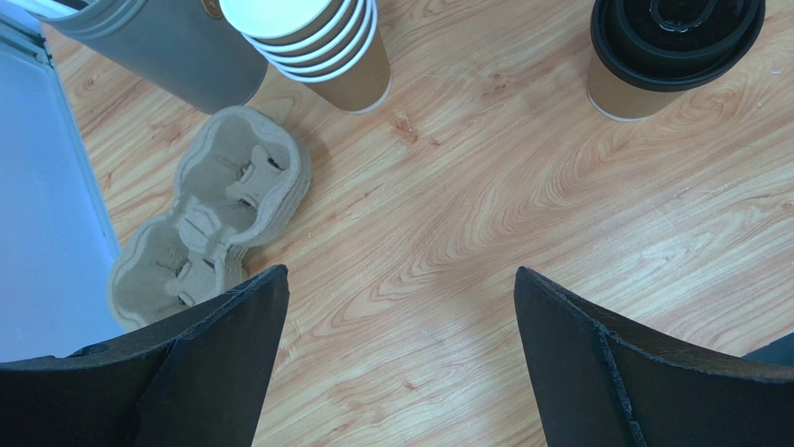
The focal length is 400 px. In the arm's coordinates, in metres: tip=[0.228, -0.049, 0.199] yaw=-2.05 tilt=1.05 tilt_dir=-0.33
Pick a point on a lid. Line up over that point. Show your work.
Lid: pixel (671, 36)
Going straight down, the gripper lands at: (463, 286)
Offset right in the picture: about 0.132 m
Offset up in the picture: about 0.139 m
Picture right, in the arm's axes = (cos(yaw), sin(yaw)) = (cos(-2.05), sin(-2.05)) = (-0.461, -0.887)
Picture up, in the arm's axes = (-sin(yaw), cos(yaw)) = (0.887, -0.461)
Move = offset right * picture right + offset up * picture up = 0.132 * (-0.461, -0.887) + 0.139 * (0.887, -0.461) = (0.062, -0.181) m
Goal = tip + move = (0.228, -0.049) + (0.062, -0.181) = (0.290, -0.230) m
Length of the move = sqrt(0.062^2 + (-0.181)^2) = 0.191 m
Lined up before the move (within 0.02 m)? 0.191 >= 0.02, so no
